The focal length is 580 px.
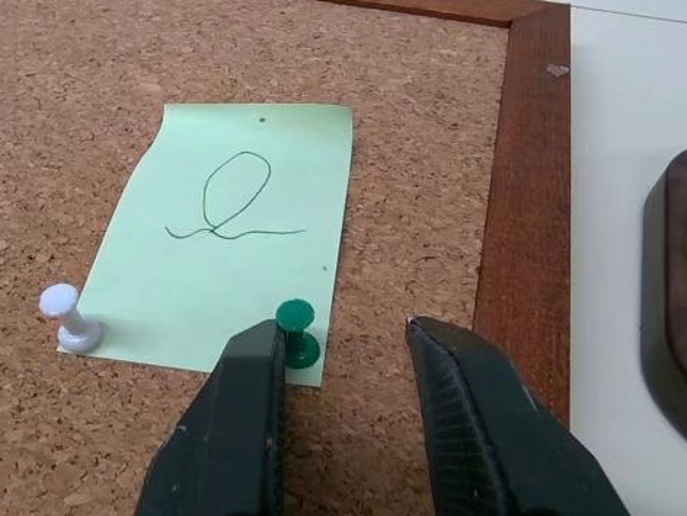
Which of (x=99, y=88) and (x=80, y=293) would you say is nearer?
(x=80, y=293)

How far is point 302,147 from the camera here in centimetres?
14.3

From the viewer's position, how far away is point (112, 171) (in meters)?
0.134

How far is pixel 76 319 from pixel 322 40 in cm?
12.0

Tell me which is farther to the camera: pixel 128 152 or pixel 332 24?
pixel 332 24

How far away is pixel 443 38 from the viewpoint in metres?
0.183

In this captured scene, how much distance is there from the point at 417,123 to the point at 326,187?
3.6cm

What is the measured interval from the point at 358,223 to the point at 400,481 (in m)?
0.058

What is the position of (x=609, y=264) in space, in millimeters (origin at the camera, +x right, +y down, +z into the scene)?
(63, 2, 142)

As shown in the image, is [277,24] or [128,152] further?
[277,24]

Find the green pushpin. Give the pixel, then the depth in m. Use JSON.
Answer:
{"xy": [294, 324], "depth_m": 0.095}

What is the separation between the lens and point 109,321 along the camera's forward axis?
10.6cm

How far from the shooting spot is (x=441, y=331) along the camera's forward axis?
0.314 feet

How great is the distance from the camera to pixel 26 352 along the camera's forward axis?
101 mm

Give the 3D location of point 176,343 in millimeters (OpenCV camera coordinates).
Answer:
(-31, 16, 105)

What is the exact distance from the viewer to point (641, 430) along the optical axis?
11.5cm

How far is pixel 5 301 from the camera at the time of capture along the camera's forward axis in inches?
4.24

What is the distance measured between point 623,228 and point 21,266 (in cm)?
14.3
